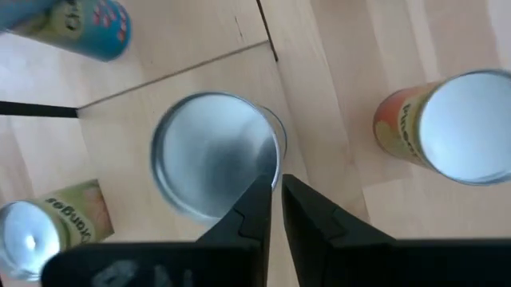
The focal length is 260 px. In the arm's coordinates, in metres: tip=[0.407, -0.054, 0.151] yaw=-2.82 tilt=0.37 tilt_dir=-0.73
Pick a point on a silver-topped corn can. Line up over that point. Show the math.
Silver-topped corn can: at (84, 26)
Where the gripper would land: (292, 160)
Offset right in the picture ≈ -0.177 m
Offset up in the picture ≈ 0.116 m
Picture right, in the arm's axes = (cos(yaw), sin(yaw)) = (cos(-2.82), sin(-2.82)) = (-0.949, -0.316)
Picture up, in the arm's axes = (-sin(yaw), cos(yaw)) = (0.316, -0.949)
Move = offset right × picture right + offset up × picture up = -0.177 × (-0.949, -0.316) + 0.116 × (0.316, -0.949) = (0.205, -0.054) m
Goal = tip + move = (0.407, -0.054) + (0.205, -0.054) = (0.612, -0.108) m
Length of the move = √(0.205² + (-0.054)²) = 0.212 m
Lined up before moving (within 0.02 m)? 0.212 ≥ 0.02, so no
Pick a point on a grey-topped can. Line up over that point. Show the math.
Grey-topped can: at (219, 146)
Where the gripper would land: (292, 160)
Offset right in the picture ≈ -0.033 m
Offset up in the picture ≈ 0.016 m
Picture right, in the arm's axes = (cos(yaw), sin(yaw)) = (cos(-2.82), sin(-2.82)) = (-0.949, -0.316)
Picture up, in the arm's axes = (-sin(yaw), cos(yaw)) = (0.316, -0.949)
Move = offset right × picture right + offset up × picture up = -0.033 × (-0.949, -0.316) + 0.016 × (0.316, -0.949) = (0.036, -0.005) m
Goal = tip + move = (0.407, -0.054) + (0.036, -0.005) = (0.443, -0.059) m
Length of the move = √(0.036² + (-0.005)²) = 0.036 m
Lined up before moving (within 0.02 m)? 0.036 ≥ 0.02, so no
